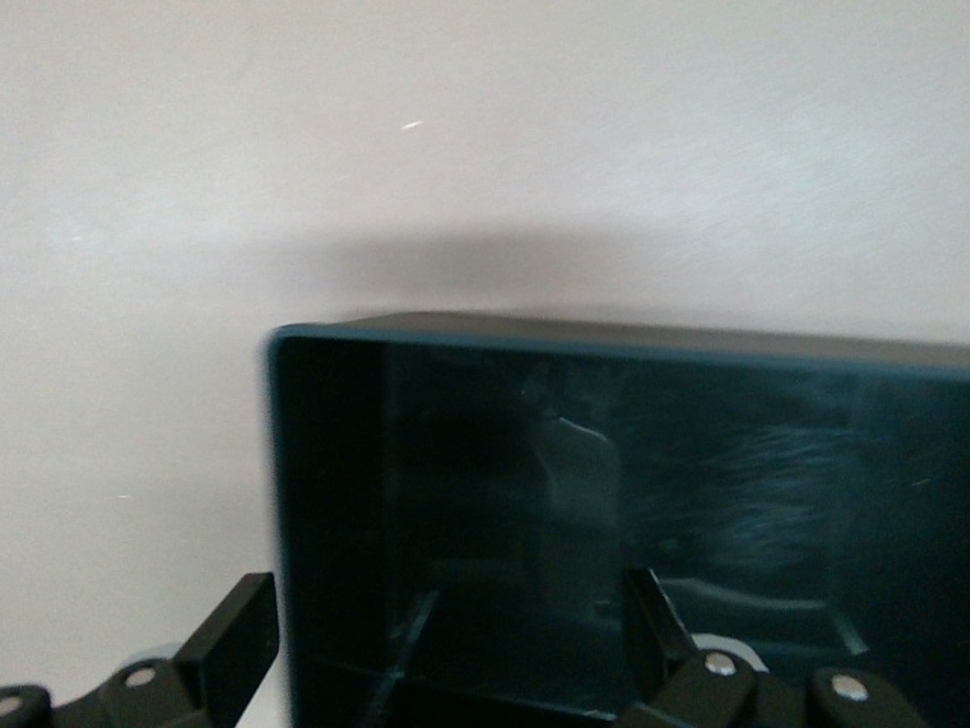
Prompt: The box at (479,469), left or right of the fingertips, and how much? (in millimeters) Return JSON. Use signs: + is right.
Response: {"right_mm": 7}

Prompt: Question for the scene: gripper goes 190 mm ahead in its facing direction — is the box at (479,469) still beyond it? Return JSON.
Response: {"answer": false}

